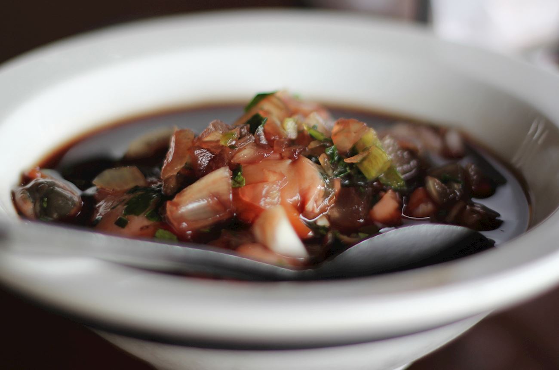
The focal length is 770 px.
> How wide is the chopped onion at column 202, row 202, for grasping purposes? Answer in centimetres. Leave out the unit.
0.8
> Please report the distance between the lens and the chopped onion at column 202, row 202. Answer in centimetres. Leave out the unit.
13.7
